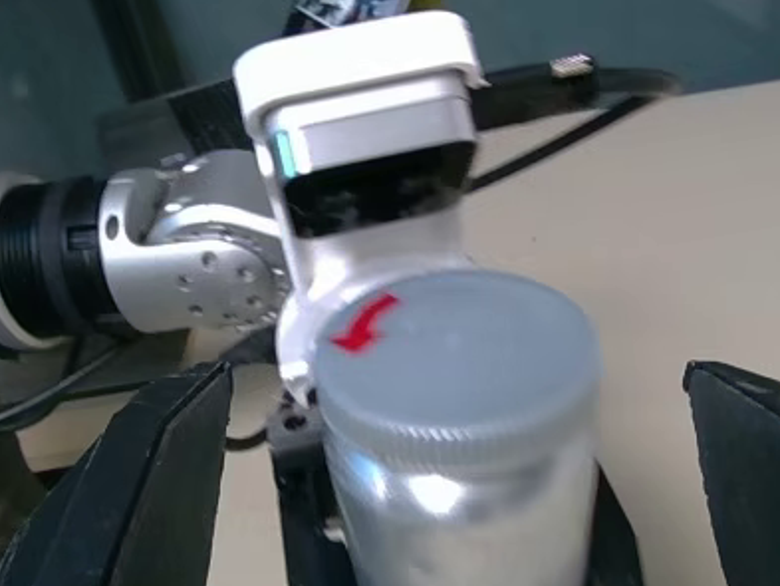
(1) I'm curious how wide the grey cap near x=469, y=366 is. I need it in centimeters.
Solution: around 4.7 centimetres
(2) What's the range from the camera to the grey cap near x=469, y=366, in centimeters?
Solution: around 13.0 centimetres
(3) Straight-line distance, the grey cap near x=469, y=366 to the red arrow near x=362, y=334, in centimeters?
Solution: around 2.2 centimetres
